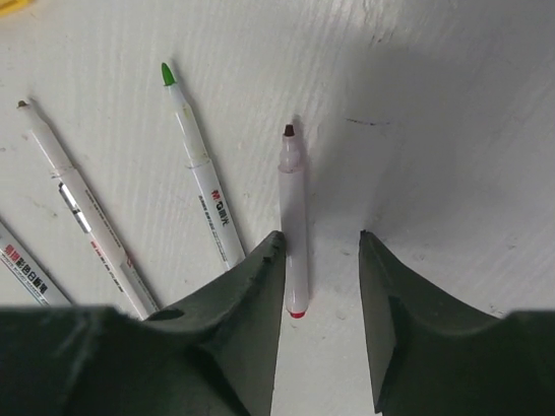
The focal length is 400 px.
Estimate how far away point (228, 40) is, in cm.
12.5
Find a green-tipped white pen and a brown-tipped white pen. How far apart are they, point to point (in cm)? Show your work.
Green-tipped white pen: at (198, 174), depth ≈ 14.5 cm
Brown-tipped white pen: at (75, 216), depth ≈ 17.0 cm
Offset in the image plane ≈ 6.4 cm
Depth offset = 17.0 − 14.5 = 2.5 cm
Distance = √(offset in the image plane² + depth offset²) = √(6.4² + 2.5²) = 6.9 cm
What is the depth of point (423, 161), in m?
0.130
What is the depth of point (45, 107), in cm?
15.5
